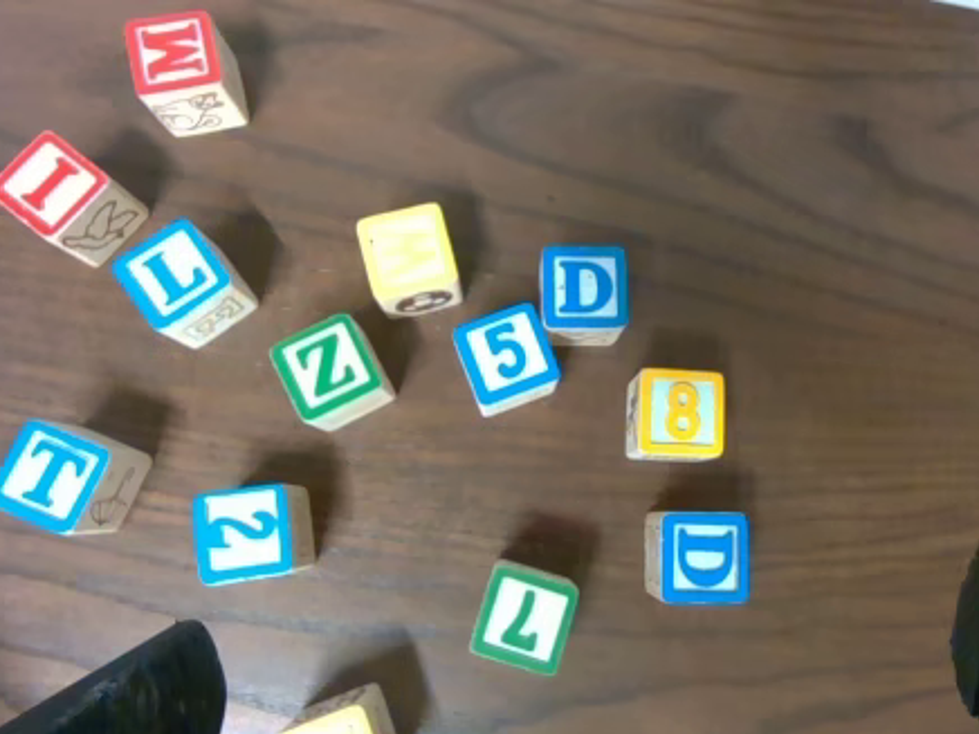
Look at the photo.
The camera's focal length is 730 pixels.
Suppose the image is mirrored so that its top and bottom trade places. Is the block at pixel 52,189 then on the left or right side?
Options: left | right
left
Which side of the gripper, from the camera's view, would an incorrect description put the yellow cube at pixel 407,250 on, left or right?
Options: right | left
right
In pixel coordinates, is x of the yellow cube at pixel 407,250 minus x of the block at pixel 52,189 negative or positive?
Options: positive | negative
positive
